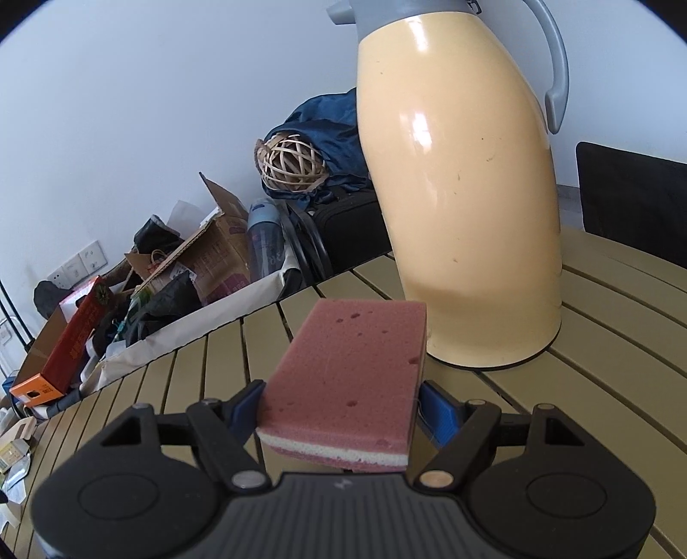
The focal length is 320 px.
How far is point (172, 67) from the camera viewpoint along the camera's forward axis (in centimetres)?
67.2

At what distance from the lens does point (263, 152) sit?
0.806 m

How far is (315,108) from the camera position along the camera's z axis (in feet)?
2.510

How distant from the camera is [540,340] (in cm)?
21.1

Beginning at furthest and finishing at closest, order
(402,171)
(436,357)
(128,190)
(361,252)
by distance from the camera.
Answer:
(128,190), (361,252), (436,357), (402,171)

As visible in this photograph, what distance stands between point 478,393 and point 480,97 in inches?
7.68

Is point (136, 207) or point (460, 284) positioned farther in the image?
point (136, 207)

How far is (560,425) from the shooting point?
2.78 inches

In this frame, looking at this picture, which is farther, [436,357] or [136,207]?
[136,207]

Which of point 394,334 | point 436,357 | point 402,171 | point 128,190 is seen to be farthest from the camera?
point 128,190

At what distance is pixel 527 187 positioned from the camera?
0.160 metres

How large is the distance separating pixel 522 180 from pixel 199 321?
0.486m

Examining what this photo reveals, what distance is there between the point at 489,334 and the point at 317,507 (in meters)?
0.195

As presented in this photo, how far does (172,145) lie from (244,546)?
1.052 m

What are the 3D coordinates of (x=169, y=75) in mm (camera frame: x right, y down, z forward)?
(-546, -730, 681)

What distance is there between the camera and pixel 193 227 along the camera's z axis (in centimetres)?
79.3

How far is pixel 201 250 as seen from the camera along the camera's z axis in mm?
584

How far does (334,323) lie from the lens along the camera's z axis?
16.5 centimetres

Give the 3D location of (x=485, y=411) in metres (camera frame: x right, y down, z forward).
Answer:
(0.041, 0.030, 0.084)

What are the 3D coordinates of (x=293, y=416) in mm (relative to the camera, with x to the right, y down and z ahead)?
(-20, 42, 118)

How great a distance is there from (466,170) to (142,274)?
2.334ft

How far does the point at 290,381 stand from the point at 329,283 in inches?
13.24

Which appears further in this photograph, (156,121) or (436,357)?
(156,121)
